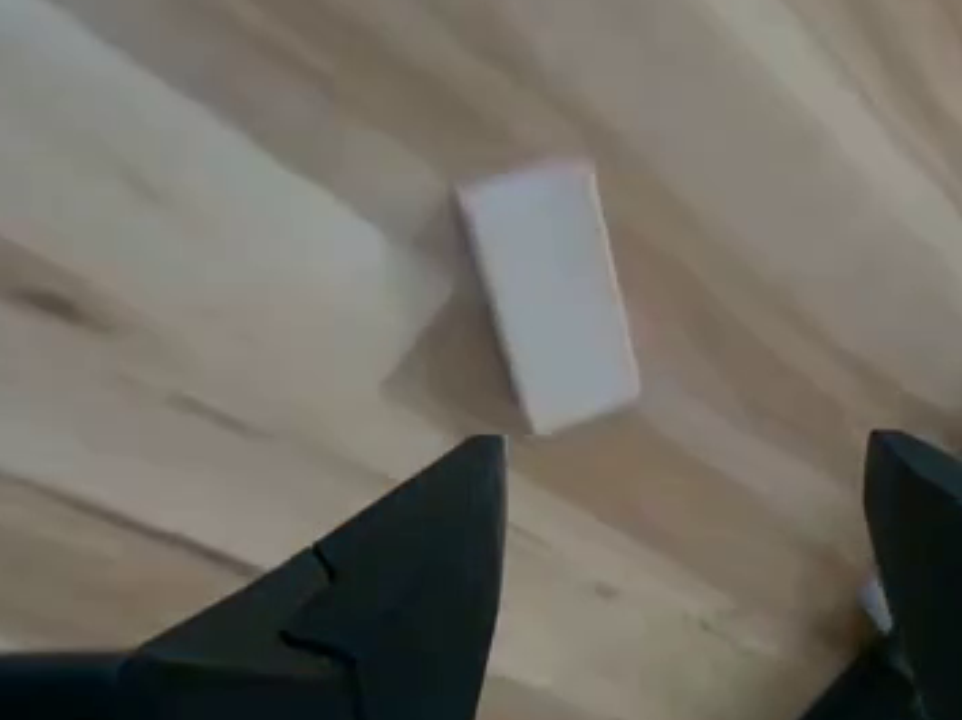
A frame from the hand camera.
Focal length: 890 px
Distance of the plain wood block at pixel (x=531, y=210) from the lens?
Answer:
approximately 20.0 cm
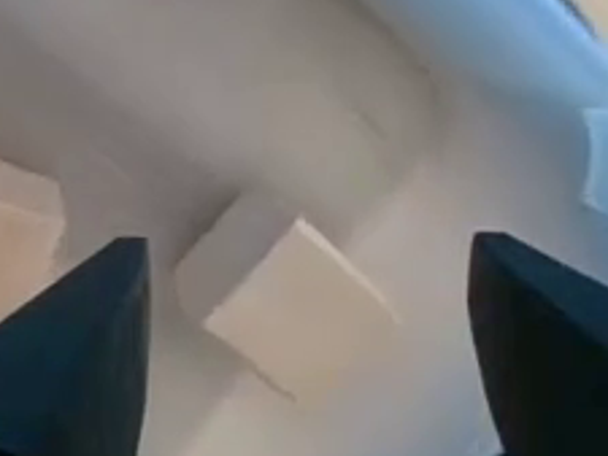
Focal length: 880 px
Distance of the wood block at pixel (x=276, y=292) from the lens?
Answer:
approximately 17.5 cm
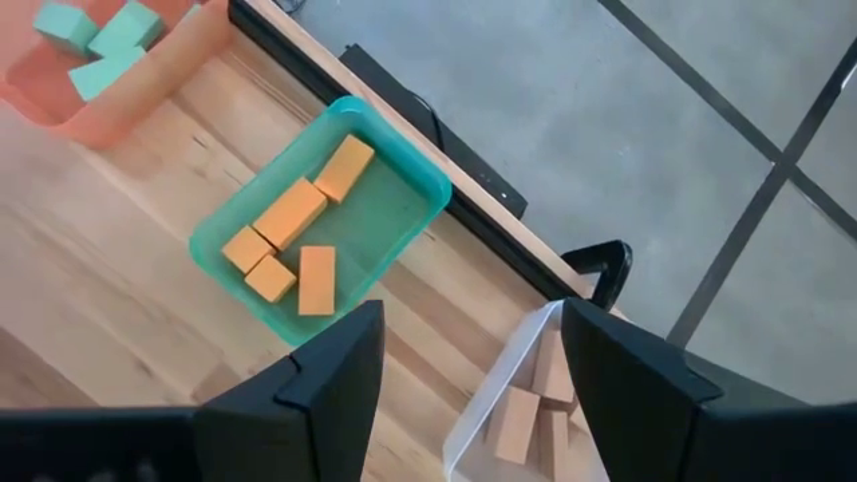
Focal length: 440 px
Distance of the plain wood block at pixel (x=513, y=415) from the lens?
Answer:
approximately 39.1 cm
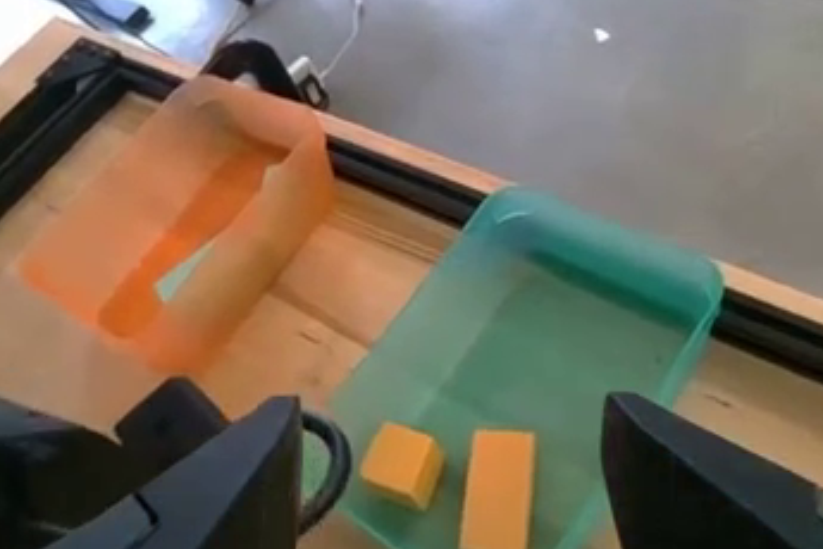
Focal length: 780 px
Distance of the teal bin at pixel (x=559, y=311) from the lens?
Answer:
approximately 43.2 cm
